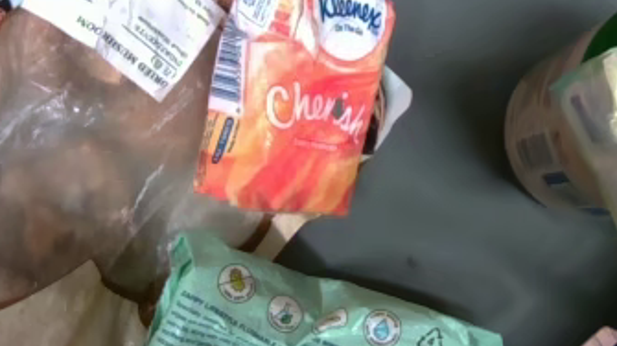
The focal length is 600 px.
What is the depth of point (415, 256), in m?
0.231
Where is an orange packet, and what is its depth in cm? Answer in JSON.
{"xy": [308, 26], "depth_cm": 17.5}
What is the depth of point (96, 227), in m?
0.195
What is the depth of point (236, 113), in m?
0.174
